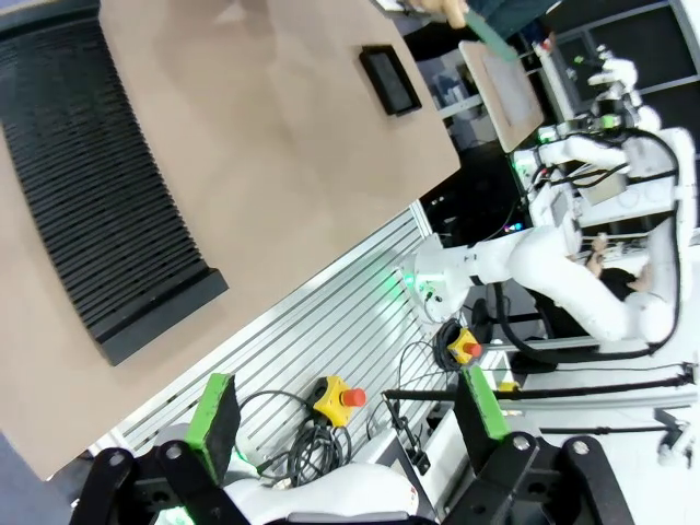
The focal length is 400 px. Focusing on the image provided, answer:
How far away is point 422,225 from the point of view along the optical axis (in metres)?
1.176

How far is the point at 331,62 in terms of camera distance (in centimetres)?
77.7

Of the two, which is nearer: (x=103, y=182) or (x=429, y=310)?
(x=103, y=182)

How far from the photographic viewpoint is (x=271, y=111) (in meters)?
0.644

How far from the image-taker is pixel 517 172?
1897 millimetres

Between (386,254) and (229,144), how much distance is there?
0.563 metres

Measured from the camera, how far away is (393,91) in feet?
2.966

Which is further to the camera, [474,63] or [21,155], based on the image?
[474,63]

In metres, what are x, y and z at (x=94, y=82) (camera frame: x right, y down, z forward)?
(-0.334, -0.244, 0.405)

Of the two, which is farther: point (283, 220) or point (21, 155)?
point (283, 220)

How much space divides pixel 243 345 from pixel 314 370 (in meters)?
0.178

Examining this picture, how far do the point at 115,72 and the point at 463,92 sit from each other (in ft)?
7.066

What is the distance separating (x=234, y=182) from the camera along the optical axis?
57.5cm

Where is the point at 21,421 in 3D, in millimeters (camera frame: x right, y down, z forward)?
(-364, 170, 307)

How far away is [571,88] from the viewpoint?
3.784 meters

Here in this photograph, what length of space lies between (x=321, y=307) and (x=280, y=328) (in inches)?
4.61

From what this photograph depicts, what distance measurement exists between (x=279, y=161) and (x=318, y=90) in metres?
0.207

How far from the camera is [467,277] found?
3.353 feet

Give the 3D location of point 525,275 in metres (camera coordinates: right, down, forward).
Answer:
(0.414, 0.016, 0.871)

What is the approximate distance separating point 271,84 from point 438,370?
0.882m

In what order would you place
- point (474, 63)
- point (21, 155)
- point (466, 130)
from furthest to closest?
point (466, 130), point (474, 63), point (21, 155)

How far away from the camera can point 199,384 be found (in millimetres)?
631

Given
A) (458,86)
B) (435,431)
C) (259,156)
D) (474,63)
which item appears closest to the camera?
(259,156)
